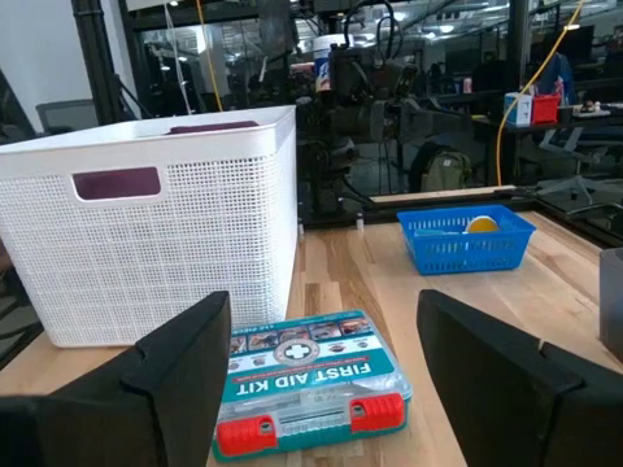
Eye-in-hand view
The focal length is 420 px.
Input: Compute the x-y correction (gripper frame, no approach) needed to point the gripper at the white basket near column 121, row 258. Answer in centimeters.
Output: left: 17.9 and down: 10.9
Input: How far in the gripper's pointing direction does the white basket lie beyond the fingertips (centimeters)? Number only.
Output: 28.0
